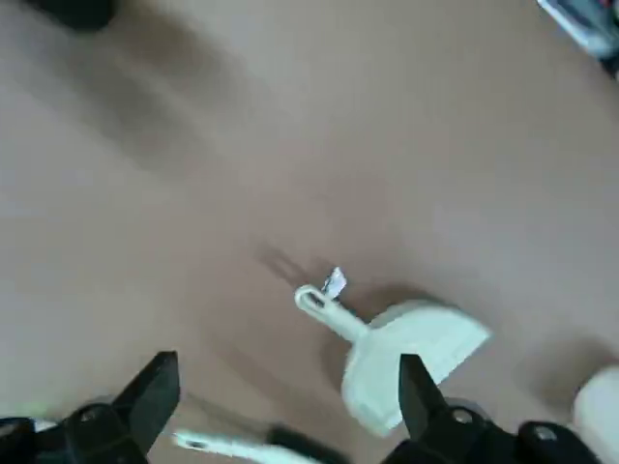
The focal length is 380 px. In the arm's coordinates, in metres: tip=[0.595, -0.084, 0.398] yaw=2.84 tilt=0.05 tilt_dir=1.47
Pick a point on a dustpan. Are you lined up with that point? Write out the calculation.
Dustpan: pixel (427, 329)
Going straight down, the gripper lands at: (307, 223)
Error right in the picture ≈ 0.176 m
Error up in the picture ≈ -0.157 m
Picture right, in the arm's axes = (cos(yaw), sin(yaw)) = (cos(2.84), sin(2.84)) = (-0.955, 0.297)
Picture up, in the arm's axes = (-sin(yaw), cos(yaw)) = (-0.297, -0.955)
Move = error right × picture right + error up × picture up = 0.176 × (-0.955, 0.297) + (-0.157) × (-0.297, -0.955) = (-0.121, 0.202) m
Goal = tip + move = (0.595, -0.084) + (-0.121, 0.202) = (0.474, 0.118) m
Length of the move = √((-0.121)² + 0.202²) = 0.235 m
Lined up (within 0.02 m)? 0.235 ≥ 0.02, so no
